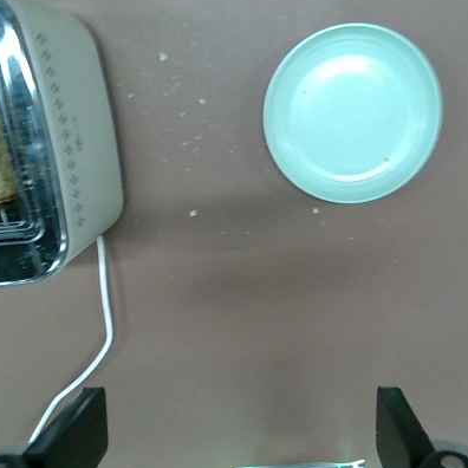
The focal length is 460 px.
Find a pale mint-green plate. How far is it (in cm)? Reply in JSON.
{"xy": [353, 97], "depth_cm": 52.5}
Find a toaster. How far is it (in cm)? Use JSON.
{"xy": [36, 53], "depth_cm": 36.3}
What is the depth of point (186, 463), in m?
0.675
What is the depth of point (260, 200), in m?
0.563
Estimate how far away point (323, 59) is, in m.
0.511
